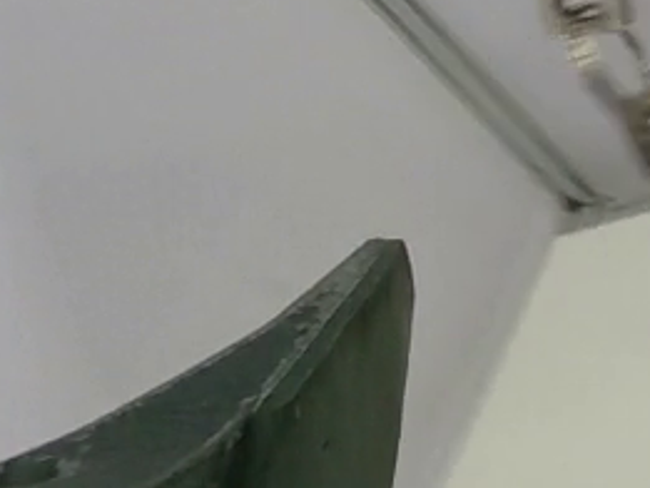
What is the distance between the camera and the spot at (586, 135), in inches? 39.3 in
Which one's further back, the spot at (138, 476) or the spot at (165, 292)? the spot at (165, 292)
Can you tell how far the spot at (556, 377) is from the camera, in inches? 33.5 in
